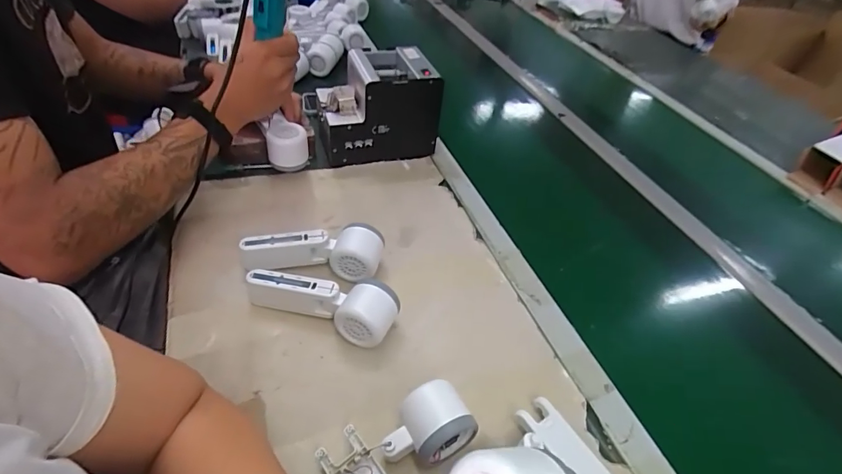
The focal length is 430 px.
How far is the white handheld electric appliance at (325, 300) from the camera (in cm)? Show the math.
Endpoints: (249, 271), (390, 327)
Actual span ≈ 17.4 cm
Span in the image = √((390 − 249)² + (327 − 271)²) = 152 px
Distance = focal length × actual span ÷ span in the image = 430 × 17.4 ÷ 152 = 49.2 cm
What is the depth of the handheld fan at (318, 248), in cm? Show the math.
Endpoints: (242, 265), (384, 247)
Actual span ≈ 17.8 cm
Span in the image = √((384 − 242)² + (265 − 247)²) = 143 px
Distance = focal length × actual span ÷ span in the image = 430 × 17.8 ÷ 143 = 53.5 cm
